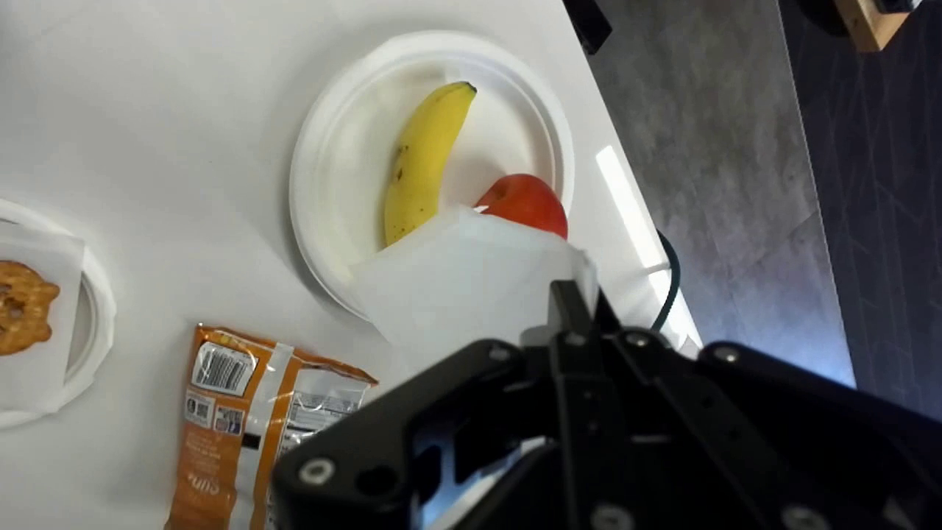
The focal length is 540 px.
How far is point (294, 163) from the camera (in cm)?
35.8
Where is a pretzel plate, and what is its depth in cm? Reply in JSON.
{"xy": [92, 332], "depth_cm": 34.6}
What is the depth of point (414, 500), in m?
0.090
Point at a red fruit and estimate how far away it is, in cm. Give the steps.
Position in the image: (526, 202)
Edge pixels: (489, 188), (563, 211)
Apparent size = sqrt((563 - 489)^2 + (211 - 188)^2) = 77 px
Actual size ≈ 5.9 cm
Distance = focal length * actual size / apparent size = 540 * 5.9 / 77 = 41.4 cm
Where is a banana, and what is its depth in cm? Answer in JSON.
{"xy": [426, 157], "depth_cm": 37.5}
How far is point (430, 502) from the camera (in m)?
0.098
